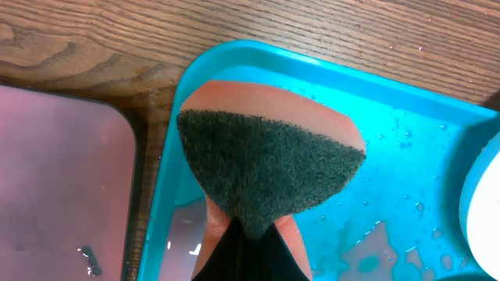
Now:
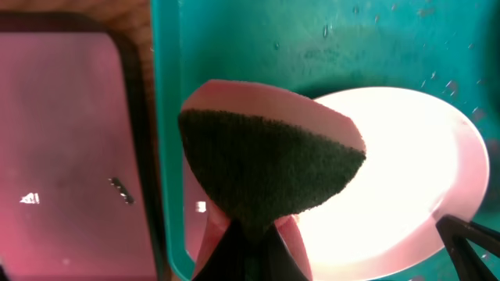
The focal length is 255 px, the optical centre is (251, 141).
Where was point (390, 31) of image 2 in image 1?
[378, 153]
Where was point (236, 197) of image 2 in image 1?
on the gripper
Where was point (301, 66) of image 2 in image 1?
hidden
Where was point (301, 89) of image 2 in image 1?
hidden
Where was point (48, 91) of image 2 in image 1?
[39, 149]
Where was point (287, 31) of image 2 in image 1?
hidden
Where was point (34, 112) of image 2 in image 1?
[15, 168]
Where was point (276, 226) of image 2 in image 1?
on the gripper
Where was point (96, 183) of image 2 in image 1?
[64, 250]
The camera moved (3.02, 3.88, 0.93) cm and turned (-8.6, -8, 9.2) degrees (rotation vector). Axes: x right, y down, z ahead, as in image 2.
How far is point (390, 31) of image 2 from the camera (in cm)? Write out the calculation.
In image 1: (378, 153)
Lens distortion: small
Corrected for the turn = (378, 153) rotated by (8.6, 8, -9.2) degrees = (425, 89)
Disparity in y = 89 - 31 = 58 px
Pixels from centre = 89 - 141 = -52 px
Depth = (focal length * move down - pixels from centre * move ahead) / disparity = (255 * 3.88 - (-52) * 0.93) / 58 = (989.4 - (-48.36)) / 58 = 1037.76 / 58 = 17.9 cm
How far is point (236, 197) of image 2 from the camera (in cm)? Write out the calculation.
In image 1: it moves with the camera, so can't triangulate
Depth by eye ≈ 8.1 cm
